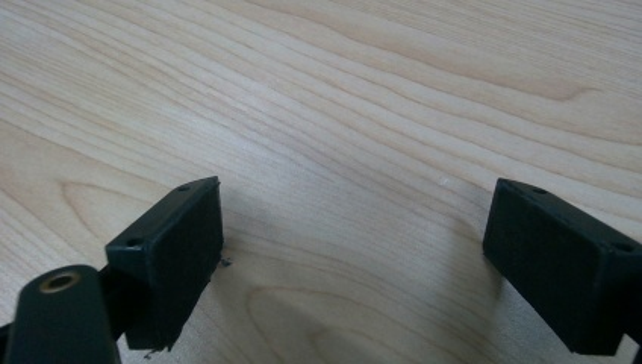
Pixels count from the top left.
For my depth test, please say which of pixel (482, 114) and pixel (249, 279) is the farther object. Pixel (482, 114).
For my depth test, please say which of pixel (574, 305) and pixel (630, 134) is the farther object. Pixel (630, 134).
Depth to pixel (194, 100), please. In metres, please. 0.129m.
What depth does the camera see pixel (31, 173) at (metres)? 0.115m.
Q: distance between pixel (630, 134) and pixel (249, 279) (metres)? 0.145m.
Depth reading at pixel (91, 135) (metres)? 0.122m.
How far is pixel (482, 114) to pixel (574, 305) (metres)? 0.081m.
